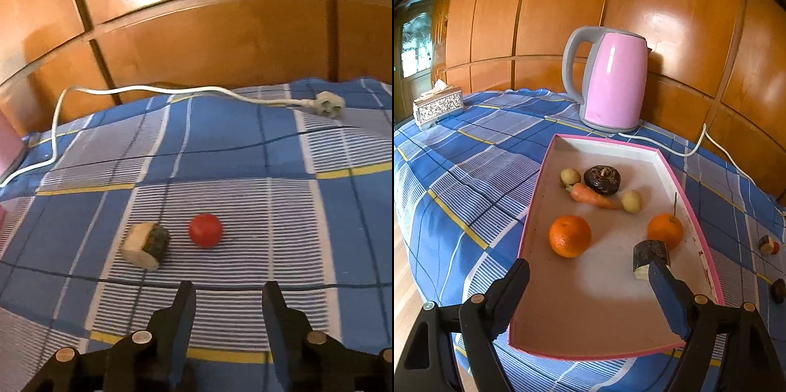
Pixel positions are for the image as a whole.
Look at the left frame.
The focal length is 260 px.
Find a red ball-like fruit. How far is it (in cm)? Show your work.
Position in the image: (205, 229)
Endpoints: (187, 231), (223, 231)
Apparent size = 223 - 187 = 36 px
Actual size ≈ 2.5 cm
Distance = focal length × actual size / apparent size = 260 × 2.5 / 36 = 18.1 cm
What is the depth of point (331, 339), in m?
0.076
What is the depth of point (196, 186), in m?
0.233
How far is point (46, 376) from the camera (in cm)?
5.0
